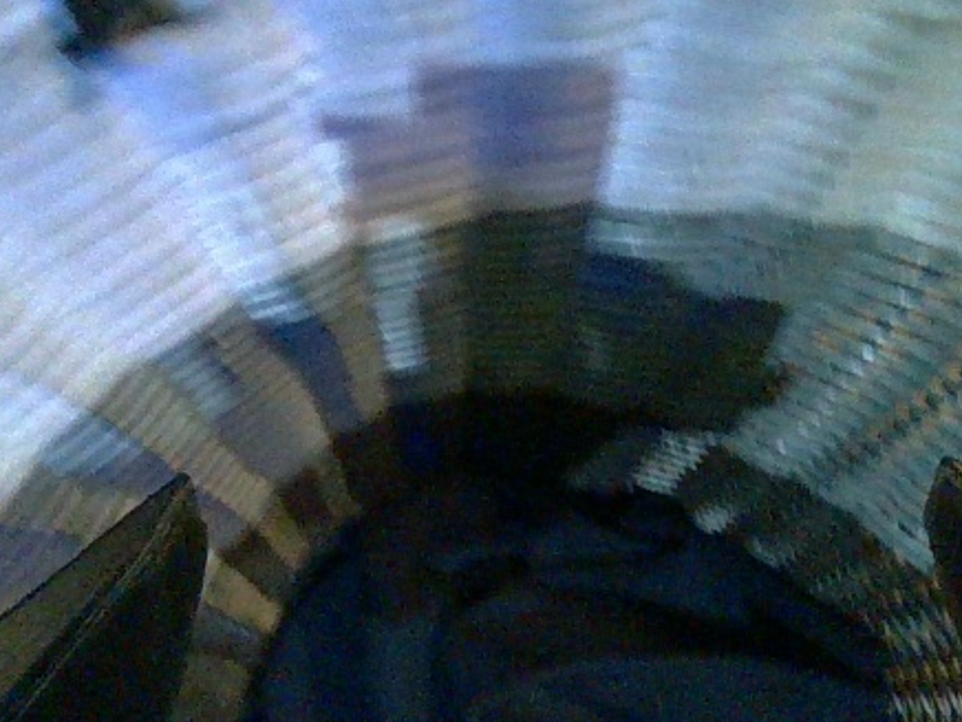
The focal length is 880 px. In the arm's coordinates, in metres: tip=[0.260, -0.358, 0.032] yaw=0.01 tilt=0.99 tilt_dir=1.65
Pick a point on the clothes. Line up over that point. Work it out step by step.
Clothes: at (579, 681)
Where the gripper would land: (551, 655)
Gap right in the image ≈ 0.011 m
Gap up in the image ≈ -0.009 m
Image right, in the arm's axes = (cos(yaw), sin(yaw)) = (cos(0.01), sin(0.01)) = (1.000, 0.010)
Image up, in the arm's axes = (-sin(yaw), cos(yaw)) = (-0.010, 1.000)
Move = gap right × image right + gap up × image up = 0.011 × (1.000, 0.010) + (-0.009) × (-0.010, 1.000) = (0.011, -0.009) m
Target = tip + move = (0.260, -0.358) + (0.011, -0.009) = (0.271, -0.367) m
Length of the move = √(0.011² + (-0.009)²) = 0.014 m
Lined up before moving (within 0.02 m)? 0.014 < 0.02, so yes
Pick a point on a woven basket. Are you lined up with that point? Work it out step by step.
Woven basket: at (826, 197)
Where the gripper would land: (551, 655)
Gap right in the image ≈ 0.084 m
Gap up in the image ≈ 0.116 m
Image right, in the arm's axes = (cos(yaw), sin(yaw)) = (cos(0.01), sin(0.01)) = (1.000, 0.010)
Image up, in the arm's axes = (-sin(yaw), cos(yaw)) = (-0.010, 1.000)
Move = gap right × image right + gap up × image up = 0.084 × (1.000, 0.010) + 0.116 × (-0.010, 1.000) = (0.083, 0.117) m
Target = tip + move = (0.260, -0.358) + (0.083, 0.117) = (0.343, -0.241) m
Length of the move = √(0.083² + 0.117²) = 0.143 m
Lined up (within 0.02 m)? 0.143 ≥ 0.02, so no
